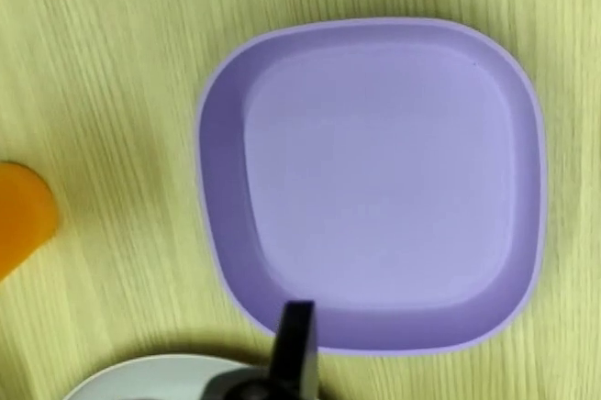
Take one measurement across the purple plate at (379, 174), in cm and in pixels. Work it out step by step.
Actual span ≈ 18.5 cm
Edges: (371, 18), (371, 354)
Apparent span = 354 − 18 = 336 px
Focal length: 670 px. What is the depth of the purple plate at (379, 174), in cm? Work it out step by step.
Distance = focal length × actual span / apparent span = 670 × 18.5 / 336 = 36.9 cm
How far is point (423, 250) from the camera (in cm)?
39.1
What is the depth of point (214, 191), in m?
0.373
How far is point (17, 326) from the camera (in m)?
0.457
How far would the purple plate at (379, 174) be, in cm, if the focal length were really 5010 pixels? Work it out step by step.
Distance = focal length × actual span / apparent span = 5010 × 18.5 / 336 = 275.8 cm
